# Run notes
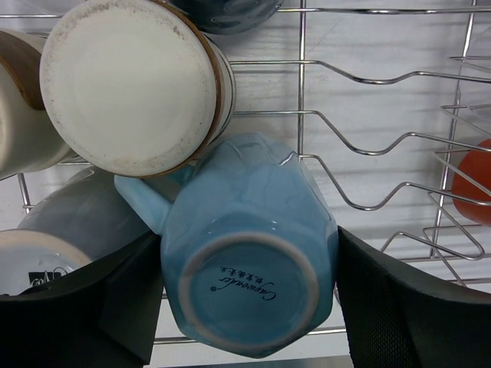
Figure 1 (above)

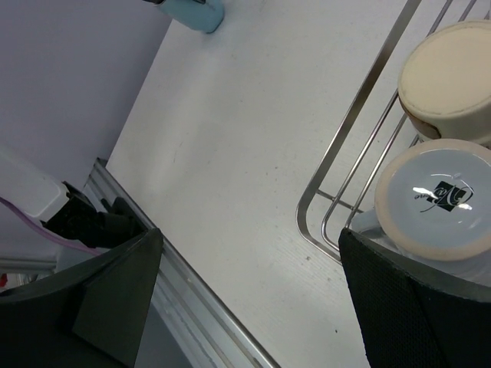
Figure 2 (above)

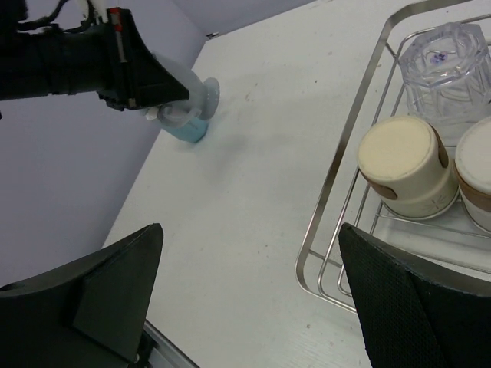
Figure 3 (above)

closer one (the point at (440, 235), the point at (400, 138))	the point at (400, 138)
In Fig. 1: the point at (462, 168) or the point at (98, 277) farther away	the point at (462, 168)
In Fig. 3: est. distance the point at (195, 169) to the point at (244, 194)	0.169 m
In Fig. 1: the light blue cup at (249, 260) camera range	0.096 m
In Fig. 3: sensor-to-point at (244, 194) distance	0.503 m
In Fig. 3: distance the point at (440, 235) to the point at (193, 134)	0.492 m
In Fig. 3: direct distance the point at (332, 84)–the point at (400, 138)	0.267 m
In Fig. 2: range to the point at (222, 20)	0.553 m
